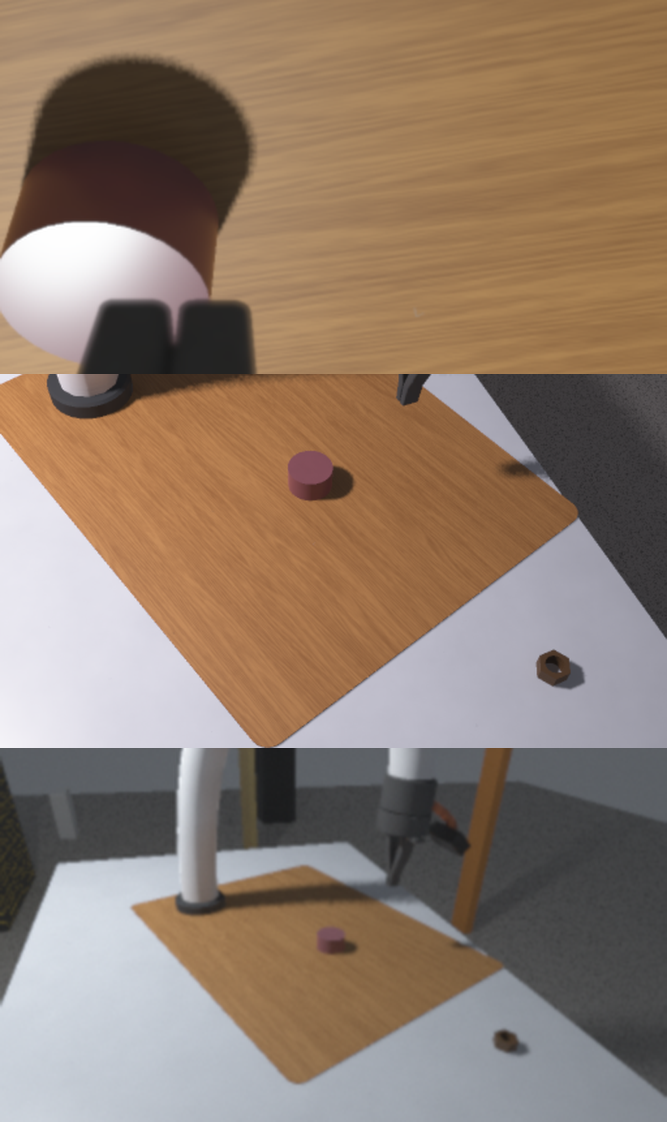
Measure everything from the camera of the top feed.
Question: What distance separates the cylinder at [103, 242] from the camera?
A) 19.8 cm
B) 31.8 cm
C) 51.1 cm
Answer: A

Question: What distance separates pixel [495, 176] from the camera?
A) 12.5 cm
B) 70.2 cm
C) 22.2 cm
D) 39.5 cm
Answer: C

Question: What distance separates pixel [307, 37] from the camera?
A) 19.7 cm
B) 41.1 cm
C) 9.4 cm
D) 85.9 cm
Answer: A

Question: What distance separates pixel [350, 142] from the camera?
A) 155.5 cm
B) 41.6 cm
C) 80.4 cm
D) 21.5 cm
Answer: D

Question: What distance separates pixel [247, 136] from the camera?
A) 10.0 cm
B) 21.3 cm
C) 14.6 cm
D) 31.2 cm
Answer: B

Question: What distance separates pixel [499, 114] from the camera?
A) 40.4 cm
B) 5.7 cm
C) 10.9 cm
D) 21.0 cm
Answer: D

